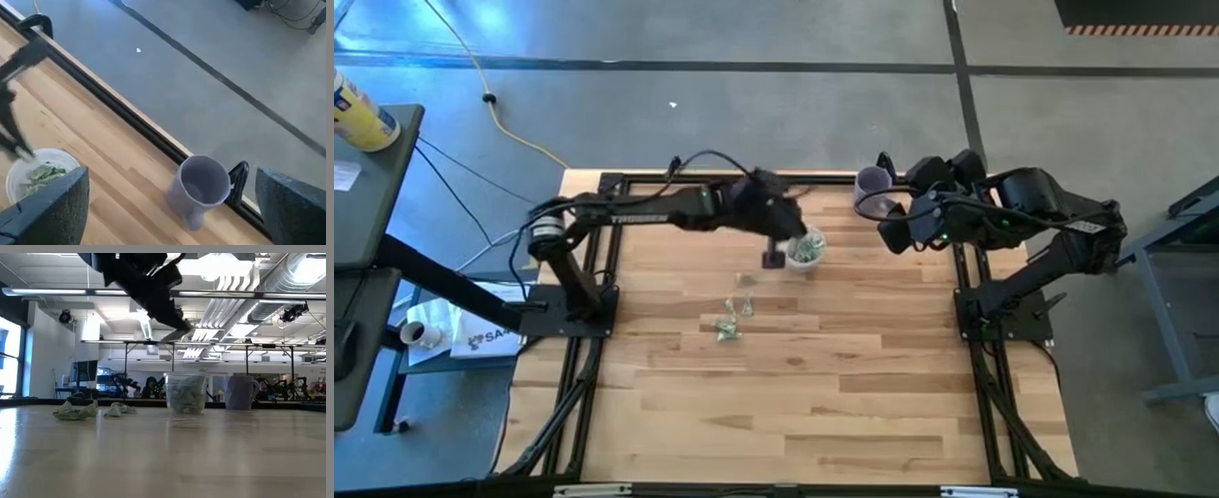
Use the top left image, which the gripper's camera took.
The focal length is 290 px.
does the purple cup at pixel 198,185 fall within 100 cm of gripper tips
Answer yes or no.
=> yes
